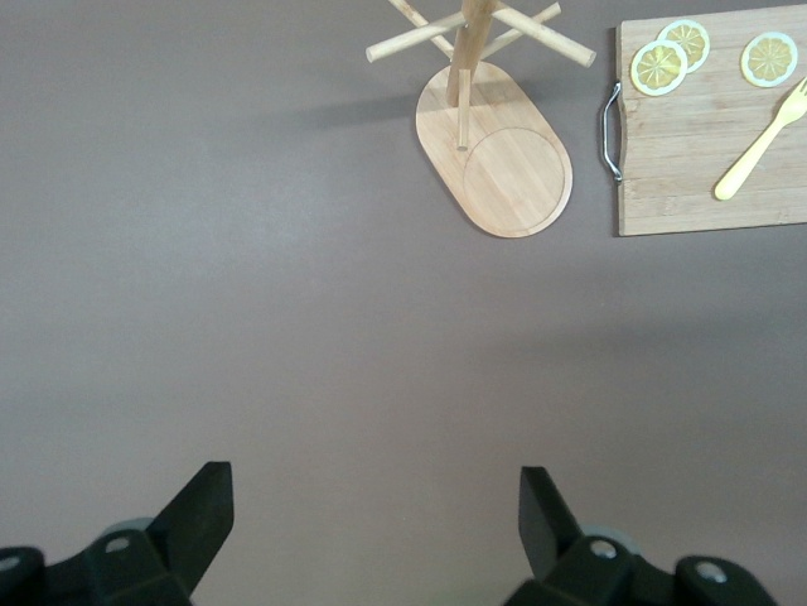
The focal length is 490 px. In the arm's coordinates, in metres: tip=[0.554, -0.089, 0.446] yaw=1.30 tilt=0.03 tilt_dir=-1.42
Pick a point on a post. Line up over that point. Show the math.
Post: at (472, 37)
Spot straight below the gripper: (410, 321)
Gap right in the picture ~ 0.057 m
Gap up in the picture ~ 0.245 m
Picture right, in the arm's axes = (cos(yaw), sin(yaw)) = (cos(1.30), sin(1.30)) = (0.267, 0.964)
Picture up, in the arm's axes = (-sin(yaw), cos(yaw)) = (-0.964, 0.267)
Move = gap right * picture right + gap up * picture up = 0.057 * (0.267, 0.964) + 0.245 * (-0.964, 0.267) = (-0.221, 0.120) m
Target = tip + move = (0.554, -0.089) + (-0.221, 0.120) = (0.333, 0.031) m
Distance to move = sqrt((-0.221)**2 + 0.120**2) = 0.251 m
Lined up before the move (within 0.02 m)? 0.251 >= 0.02, so no
